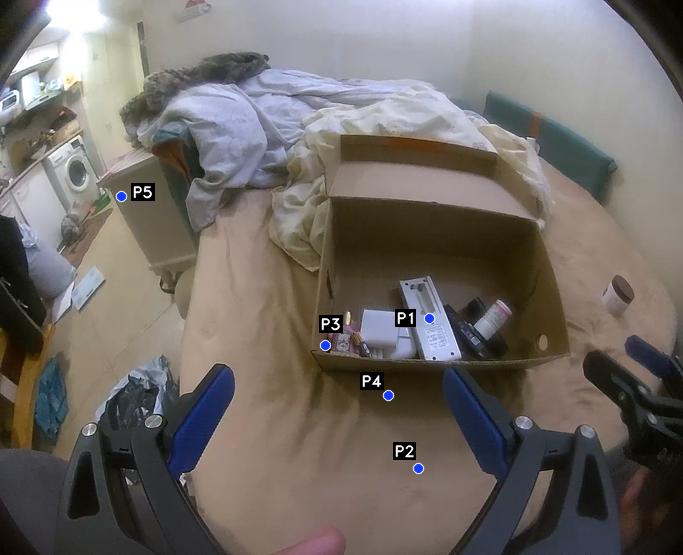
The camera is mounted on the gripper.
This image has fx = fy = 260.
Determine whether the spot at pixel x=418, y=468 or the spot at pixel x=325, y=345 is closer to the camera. the spot at pixel x=418, y=468
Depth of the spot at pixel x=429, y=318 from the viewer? 12.0 inches
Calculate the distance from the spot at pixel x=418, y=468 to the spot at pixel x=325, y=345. 6.8 inches
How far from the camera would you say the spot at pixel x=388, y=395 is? 10.8 inches
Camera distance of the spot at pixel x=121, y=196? 24.4 inches
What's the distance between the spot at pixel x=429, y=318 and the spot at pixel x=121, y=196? 38.1 inches
